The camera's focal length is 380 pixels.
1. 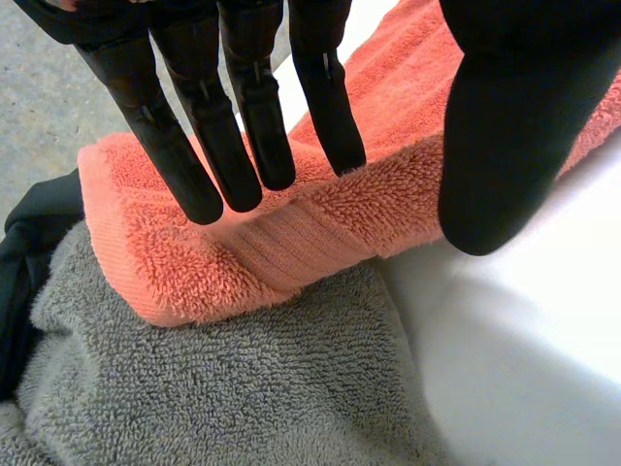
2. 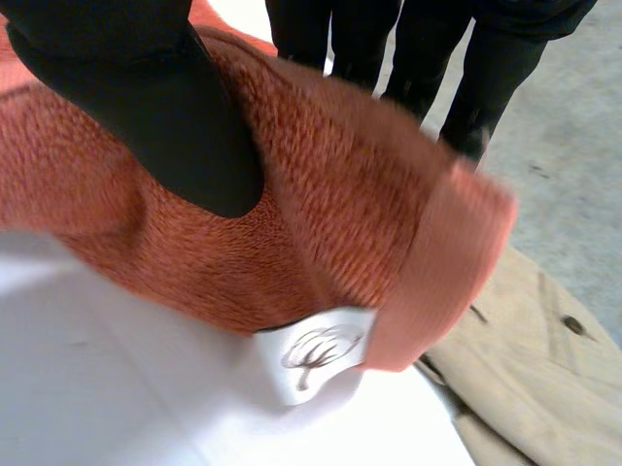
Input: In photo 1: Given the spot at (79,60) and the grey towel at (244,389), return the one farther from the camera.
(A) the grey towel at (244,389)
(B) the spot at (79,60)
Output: B
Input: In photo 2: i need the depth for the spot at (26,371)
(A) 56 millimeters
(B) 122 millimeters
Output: B
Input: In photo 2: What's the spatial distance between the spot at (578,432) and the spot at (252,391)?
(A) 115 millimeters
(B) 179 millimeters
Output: B
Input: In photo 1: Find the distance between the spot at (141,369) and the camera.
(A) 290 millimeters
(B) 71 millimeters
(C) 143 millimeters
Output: C
